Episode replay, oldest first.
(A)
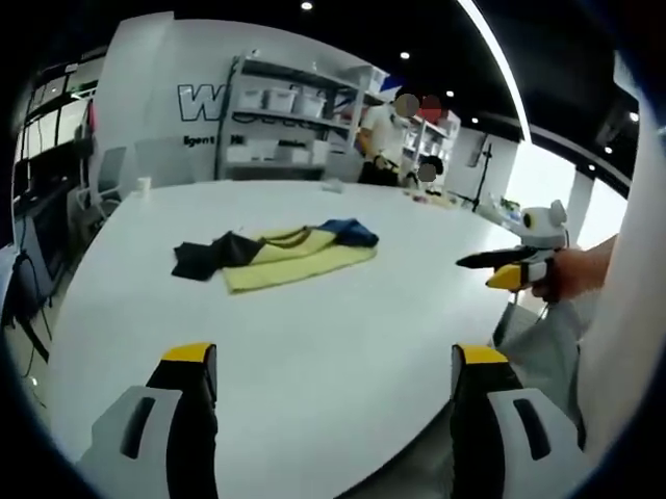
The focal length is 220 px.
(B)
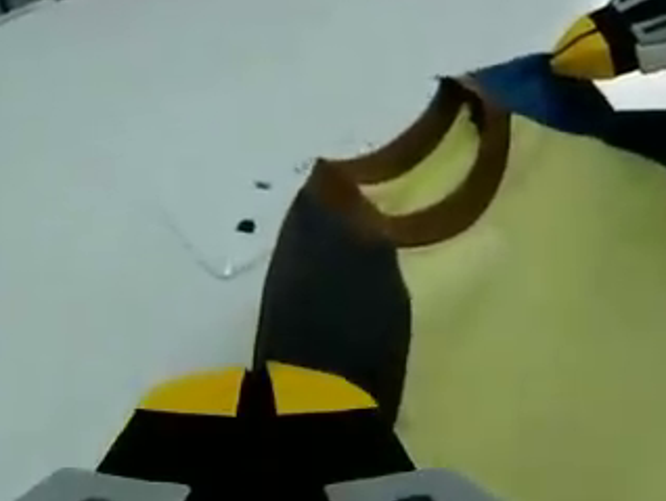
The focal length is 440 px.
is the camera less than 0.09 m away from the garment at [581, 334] no
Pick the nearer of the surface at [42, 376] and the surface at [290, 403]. surface at [290, 403]
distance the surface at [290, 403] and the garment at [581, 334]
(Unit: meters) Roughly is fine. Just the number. 0.16
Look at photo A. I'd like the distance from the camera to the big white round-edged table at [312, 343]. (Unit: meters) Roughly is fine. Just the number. 0.29
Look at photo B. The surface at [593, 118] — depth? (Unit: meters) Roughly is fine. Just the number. 0.27
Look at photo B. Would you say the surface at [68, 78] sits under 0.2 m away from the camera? no
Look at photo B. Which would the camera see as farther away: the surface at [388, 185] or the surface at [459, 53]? surface at [459, 53]
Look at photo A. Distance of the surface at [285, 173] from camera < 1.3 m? no
